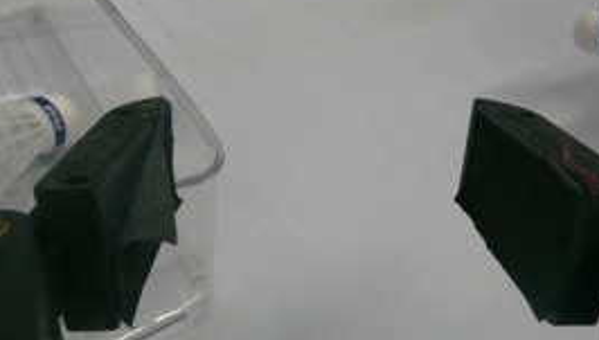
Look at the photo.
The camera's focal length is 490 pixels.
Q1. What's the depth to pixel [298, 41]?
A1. 13.6 inches.

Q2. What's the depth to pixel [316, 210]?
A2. 9.4 inches.

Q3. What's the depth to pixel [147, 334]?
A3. 7.1 inches.

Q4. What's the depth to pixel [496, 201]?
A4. 3.8 inches.

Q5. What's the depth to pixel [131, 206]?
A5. 3.4 inches.

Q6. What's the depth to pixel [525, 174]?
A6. 3.5 inches.

